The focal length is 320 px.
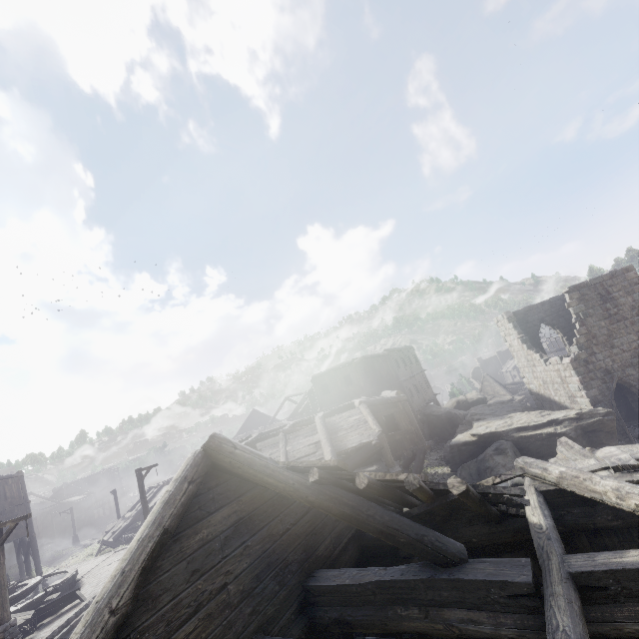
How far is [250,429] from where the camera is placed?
169ft

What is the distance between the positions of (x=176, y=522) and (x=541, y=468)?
708cm

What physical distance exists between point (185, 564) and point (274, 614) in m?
2.06

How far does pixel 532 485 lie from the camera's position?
6.83m

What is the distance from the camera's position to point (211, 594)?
4.84m

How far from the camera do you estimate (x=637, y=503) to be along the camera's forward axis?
482 centimetres

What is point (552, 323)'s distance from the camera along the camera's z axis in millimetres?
24188

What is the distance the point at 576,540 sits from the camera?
6309mm

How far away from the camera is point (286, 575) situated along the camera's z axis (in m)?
6.03

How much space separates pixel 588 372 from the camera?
18.2 m

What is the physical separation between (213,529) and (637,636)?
5.86 m

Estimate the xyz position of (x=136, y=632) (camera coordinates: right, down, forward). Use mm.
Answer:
(-2274, 3884, 3965)

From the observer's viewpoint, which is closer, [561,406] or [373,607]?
[373,607]

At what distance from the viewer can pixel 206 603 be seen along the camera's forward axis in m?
4.73

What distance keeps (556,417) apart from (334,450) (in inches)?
482

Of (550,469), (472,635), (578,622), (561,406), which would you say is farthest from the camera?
(561,406)

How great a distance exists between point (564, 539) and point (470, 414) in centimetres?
1914

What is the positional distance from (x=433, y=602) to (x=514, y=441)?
15.3 m

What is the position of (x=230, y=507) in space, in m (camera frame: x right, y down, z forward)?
(-1.59, 3.35, 5.68)

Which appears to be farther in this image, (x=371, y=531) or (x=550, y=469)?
(x=550, y=469)

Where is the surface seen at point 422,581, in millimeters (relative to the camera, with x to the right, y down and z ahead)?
(1668, 4230, 5156)

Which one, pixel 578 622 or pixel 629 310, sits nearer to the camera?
pixel 578 622

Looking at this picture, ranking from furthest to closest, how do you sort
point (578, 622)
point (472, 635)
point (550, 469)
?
point (550, 469), point (472, 635), point (578, 622)
